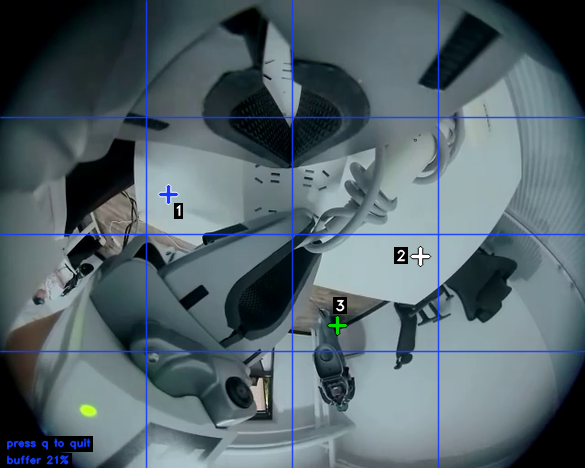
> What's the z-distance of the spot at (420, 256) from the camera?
22.3cm.
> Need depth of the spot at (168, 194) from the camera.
16.3cm.
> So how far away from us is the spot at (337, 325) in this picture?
243.7cm.
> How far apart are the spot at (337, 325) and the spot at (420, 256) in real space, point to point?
292.1cm.
